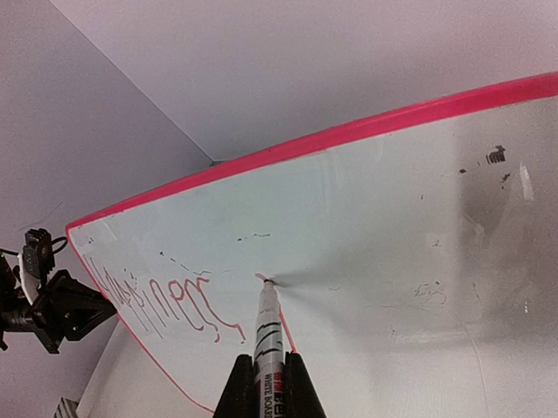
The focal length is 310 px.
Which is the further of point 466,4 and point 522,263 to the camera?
point 466,4

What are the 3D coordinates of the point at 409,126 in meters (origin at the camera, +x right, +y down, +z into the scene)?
(0.038, -0.024, 0.084)

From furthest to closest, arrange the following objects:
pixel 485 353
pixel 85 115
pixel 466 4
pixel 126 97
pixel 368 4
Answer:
pixel 126 97 → pixel 85 115 → pixel 368 4 → pixel 466 4 → pixel 485 353

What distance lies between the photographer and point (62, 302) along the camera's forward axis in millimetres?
287

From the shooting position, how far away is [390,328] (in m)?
0.126

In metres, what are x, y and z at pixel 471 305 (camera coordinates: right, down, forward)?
(0.074, 0.037, 0.101)

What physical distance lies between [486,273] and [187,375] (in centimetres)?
32.2

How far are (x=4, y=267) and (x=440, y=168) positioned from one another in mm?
458

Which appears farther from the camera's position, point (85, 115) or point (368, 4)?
point (85, 115)

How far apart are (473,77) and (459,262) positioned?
0.332 metres

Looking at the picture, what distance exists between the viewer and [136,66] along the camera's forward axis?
0.581 meters

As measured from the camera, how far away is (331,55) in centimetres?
39.1

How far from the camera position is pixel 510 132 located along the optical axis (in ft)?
0.227

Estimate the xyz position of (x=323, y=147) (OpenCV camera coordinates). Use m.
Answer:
(0.015, -0.020, 0.101)

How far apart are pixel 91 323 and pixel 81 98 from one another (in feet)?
1.638

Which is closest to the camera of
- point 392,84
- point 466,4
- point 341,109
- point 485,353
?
point 485,353

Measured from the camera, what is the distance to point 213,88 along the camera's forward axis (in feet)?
1.832

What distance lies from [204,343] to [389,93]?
1.274 ft

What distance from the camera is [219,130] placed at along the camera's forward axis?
681mm

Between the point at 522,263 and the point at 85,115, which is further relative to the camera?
the point at 85,115

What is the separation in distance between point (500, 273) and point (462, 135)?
5.2 cm

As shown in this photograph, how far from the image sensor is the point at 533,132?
65 mm

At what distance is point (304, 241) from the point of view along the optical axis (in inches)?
4.92
